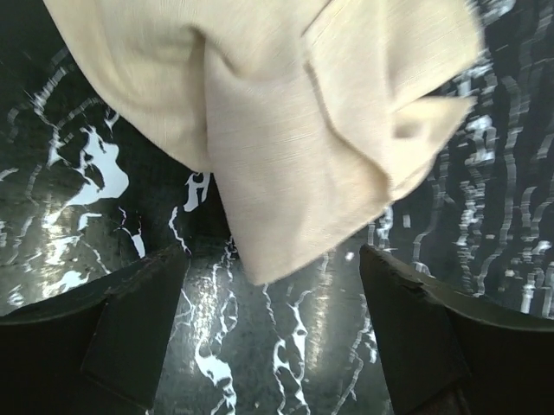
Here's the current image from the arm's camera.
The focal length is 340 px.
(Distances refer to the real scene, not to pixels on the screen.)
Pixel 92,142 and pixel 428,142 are 9.0 inches apart.
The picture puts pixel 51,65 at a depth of 6.9 inches.
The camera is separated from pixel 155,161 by 7.7 inches.
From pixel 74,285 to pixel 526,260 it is 15.4 inches.
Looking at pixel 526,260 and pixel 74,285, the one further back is pixel 526,260.
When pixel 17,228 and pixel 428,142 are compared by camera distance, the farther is pixel 428,142.
